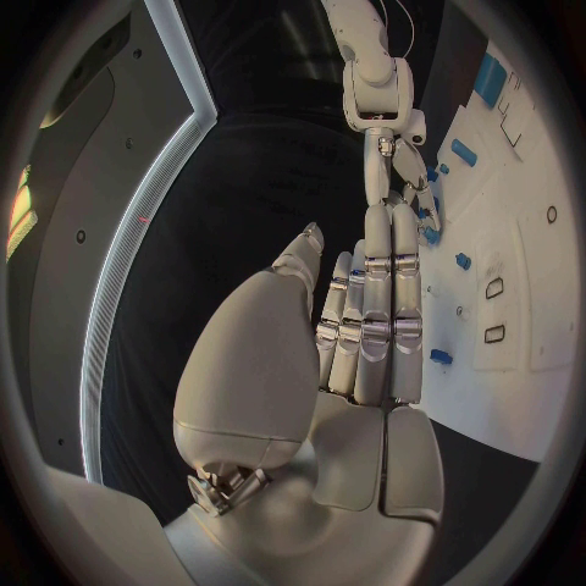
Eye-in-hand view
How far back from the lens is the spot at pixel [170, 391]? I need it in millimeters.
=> The camera is 561 mm from the spot at pixel [170, 391].
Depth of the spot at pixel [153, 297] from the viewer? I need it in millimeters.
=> About 685 mm.
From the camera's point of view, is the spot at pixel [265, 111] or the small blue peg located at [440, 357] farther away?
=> That's the spot at pixel [265, 111].
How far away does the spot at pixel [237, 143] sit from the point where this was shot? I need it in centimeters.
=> I'd estimate 95.9 cm.
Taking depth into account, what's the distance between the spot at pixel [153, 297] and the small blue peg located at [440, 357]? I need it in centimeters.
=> The distance is about 106.4 cm.
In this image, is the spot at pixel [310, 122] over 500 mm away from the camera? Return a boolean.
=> True
